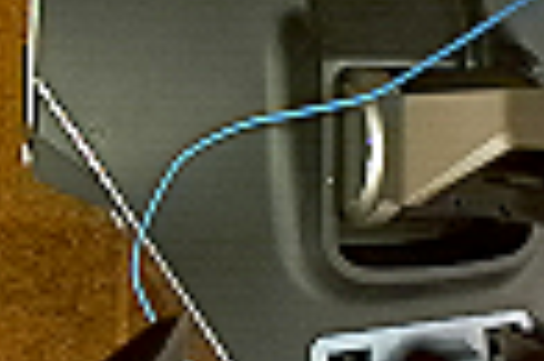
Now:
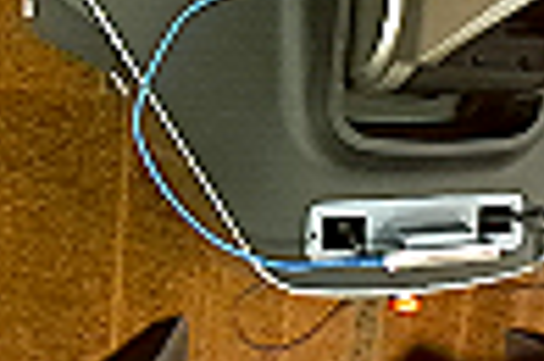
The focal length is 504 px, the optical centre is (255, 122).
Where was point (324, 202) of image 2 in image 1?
[326, 337]
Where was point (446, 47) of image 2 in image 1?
[429, 190]
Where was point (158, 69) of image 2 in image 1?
[152, 219]
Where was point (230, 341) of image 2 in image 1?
out of view
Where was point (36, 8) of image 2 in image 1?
[35, 160]
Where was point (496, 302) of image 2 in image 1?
out of view
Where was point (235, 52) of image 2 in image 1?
[228, 193]
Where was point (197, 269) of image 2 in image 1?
out of view
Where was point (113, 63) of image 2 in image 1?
[110, 209]
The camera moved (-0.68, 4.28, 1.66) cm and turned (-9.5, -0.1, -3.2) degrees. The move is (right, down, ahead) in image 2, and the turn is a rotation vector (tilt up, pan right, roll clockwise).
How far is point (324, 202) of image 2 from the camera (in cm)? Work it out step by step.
Match in image 1: (326, 337)
Lens distortion: small
With the camera's turn undone = (326, 337) rotated by (9.5, 0.1, 3.2) degrees = (314, 247)
Disparity in y = 247 - 202 = 45 px
Pixels from centre = 247 - 122 = 125 px
Depth = (focal length * move down - pixels from centre * move ahead) / disparity = (504 * 4.28 - 125 * 1.66) / 45 = (2157.12 - 207.5) / 45 = 1949.62 / 45 = 43.3 cm
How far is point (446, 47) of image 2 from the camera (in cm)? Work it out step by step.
Match in image 1: (429, 190)
Lens distortion: small
With the camera's turn undone = (429, 190) rotated by (9.5, 0.1, 3.2) degrees = (427, 116)
Disparity in y = 116 - 47 = 69 px
Pixels from centre = 116 - 122 = -6 px
Depth = (focal length * move down - pixels from centre * move ahead) / disparity = (504 * 4.28 - (-6) * 1.66) / 69 = (2157.12 - (-9.96)) / 69 = 2167.08 / 69 = 31.4 cm
